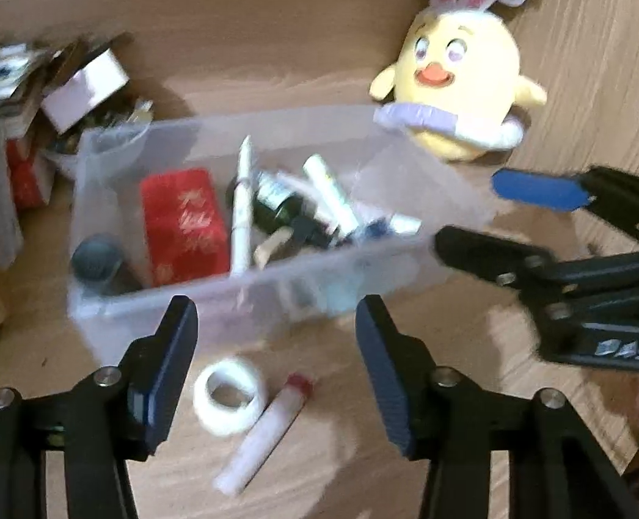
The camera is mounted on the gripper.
Operator: Between the spot at pixel 275,419 and the spot at pixel 388,27, how much farther out is the latter (cm)?
Robot: 20.4 centimetres
Operator: what is distance of the spot at pixel 467,125 to the camera
Use cm.
Robot: 33.0 centimetres
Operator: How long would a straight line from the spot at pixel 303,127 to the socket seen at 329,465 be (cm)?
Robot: not found
